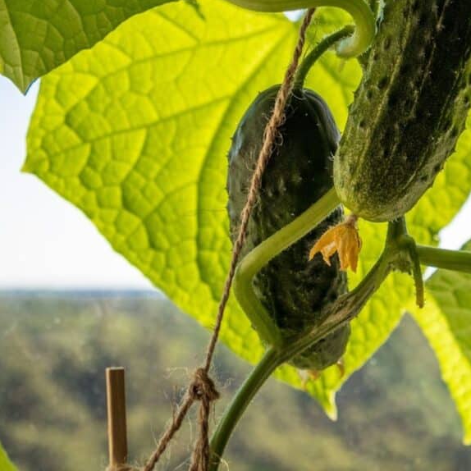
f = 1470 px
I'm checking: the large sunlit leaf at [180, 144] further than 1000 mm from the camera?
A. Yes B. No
B
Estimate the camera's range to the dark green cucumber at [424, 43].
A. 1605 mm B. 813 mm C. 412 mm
C
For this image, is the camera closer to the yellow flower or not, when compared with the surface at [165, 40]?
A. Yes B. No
A
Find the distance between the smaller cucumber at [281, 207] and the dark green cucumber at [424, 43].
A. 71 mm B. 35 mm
A
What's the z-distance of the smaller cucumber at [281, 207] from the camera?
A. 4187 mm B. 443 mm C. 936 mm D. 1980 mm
B
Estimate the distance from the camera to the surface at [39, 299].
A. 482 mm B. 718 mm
B
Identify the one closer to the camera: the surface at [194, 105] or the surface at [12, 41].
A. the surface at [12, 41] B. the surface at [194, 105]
A
